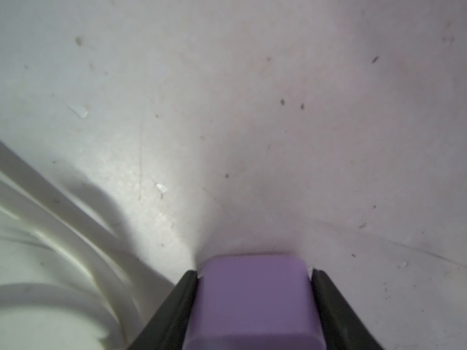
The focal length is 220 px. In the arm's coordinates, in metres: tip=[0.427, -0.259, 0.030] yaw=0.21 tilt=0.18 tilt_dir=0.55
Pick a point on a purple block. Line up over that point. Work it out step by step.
Purple block: at (253, 308)
Where the gripper would land: (257, 283)
Offset right in the picture ≈ -0.003 m
Offset up in the picture ≈ 0.008 m (measured in the arm's xy plane; from this camera angle, the point appears below the landing spot)
Picture right, in the arm's axes = (cos(yaw), sin(yaw)) = (cos(0.21), sin(0.21)) = (0.978, 0.208)
Picture up, in the arm's axes = (-sin(yaw), cos(yaw)) = (-0.208, 0.978)
Move = offset right × picture right + offset up × picture up = -0.003 × (0.978, 0.208) + 0.008 × (-0.208, 0.978) = (-0.005, 0.007) m
New position = tip + move = (0.427, -0.259) + (-0.005, 0.007) = (0.422, -0.252) m
Distance to move = √((-0.005)² + 0.007²) = 0.009 m
Lined up before the move (within 0.02 m)? 0.009 < 0.02, so yes
